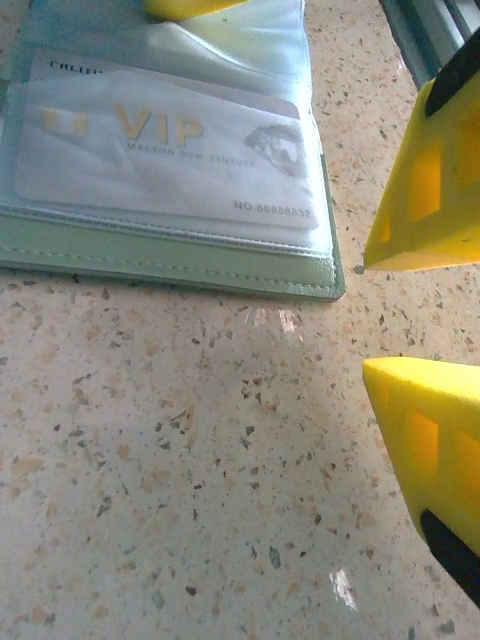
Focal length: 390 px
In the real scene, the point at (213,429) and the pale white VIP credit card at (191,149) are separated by 83 mm, point to point.
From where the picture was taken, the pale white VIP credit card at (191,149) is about 119 mm away.
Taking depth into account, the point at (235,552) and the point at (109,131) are 118 mm apart.
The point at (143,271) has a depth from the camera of 107 mm.
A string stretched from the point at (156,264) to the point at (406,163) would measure 67 mm.
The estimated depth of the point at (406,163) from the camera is 68 mm.
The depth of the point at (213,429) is 98 mm.
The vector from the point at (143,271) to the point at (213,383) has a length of 36 mm.
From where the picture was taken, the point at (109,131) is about 114 mm away.
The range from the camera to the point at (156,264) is 109 mm.
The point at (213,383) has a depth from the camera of 102 mm.
